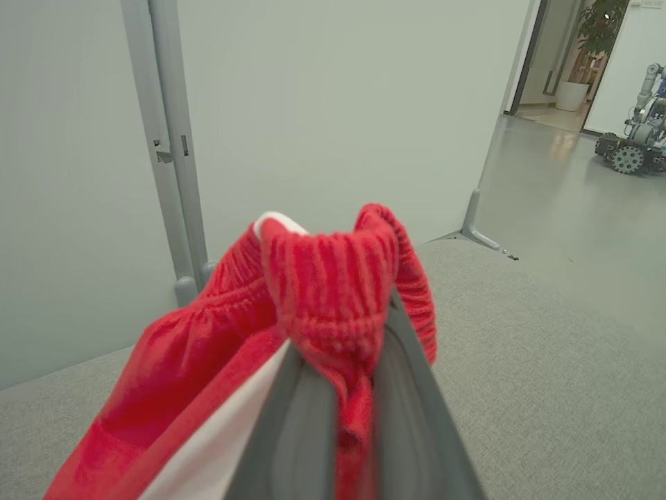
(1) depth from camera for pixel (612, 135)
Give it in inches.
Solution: 94.4 in
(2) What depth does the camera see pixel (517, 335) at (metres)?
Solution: 0.386 m
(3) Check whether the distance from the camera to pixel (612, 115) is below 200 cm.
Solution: No
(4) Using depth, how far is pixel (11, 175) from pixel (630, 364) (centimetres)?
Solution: 78.6 cm
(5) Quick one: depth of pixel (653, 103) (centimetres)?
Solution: 219.7 cm
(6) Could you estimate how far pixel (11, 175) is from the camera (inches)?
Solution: 16.8 in
